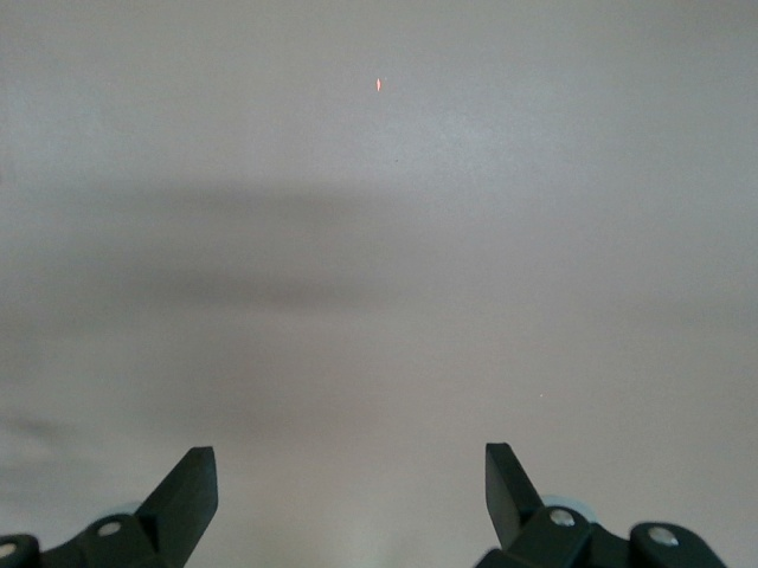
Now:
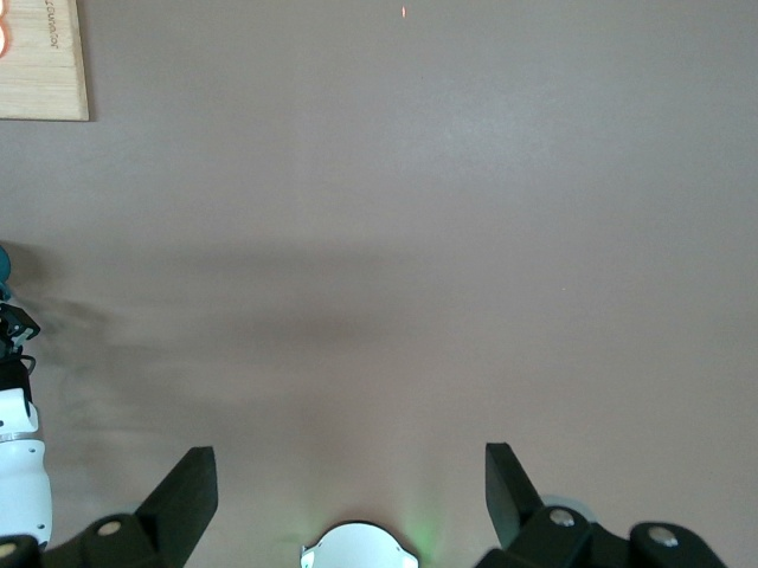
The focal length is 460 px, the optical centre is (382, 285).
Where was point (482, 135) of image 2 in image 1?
[460, 230]
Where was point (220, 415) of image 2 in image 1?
hidden
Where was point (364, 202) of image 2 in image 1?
[322, 297]
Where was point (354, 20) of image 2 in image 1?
[318, 91]
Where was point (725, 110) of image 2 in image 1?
[720, 219]
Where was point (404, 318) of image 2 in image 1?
[363, 423]
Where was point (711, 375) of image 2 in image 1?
[686, 487]
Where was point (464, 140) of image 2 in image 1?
[440, 234]
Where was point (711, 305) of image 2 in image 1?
[691, 417]
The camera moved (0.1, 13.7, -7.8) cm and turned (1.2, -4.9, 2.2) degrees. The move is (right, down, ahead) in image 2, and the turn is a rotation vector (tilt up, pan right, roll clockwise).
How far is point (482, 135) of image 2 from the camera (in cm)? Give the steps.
Match in image 1: (460, 230)
Lens distortion: small
Corrected for the turn = (460, 230) rotated by (-1.2, 4.9, -2.2) degrees = (499, 235)
Parallax in y = 235 - 135 = 100 px
Pixels from centre = 235 - 285 = -50 px
Depth = (focal length × move down - pixels from centre × move ahead) / parallax = (460 × 13.7 - (-50) × (-7.8)) / 100 = (6302 - 390) / 100 = 5912 / 100 = 59.1 cm
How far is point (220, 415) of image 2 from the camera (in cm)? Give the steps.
Match in image 1: hidden, so can't triangulate
Depth by eye ≈ 69.6 cm
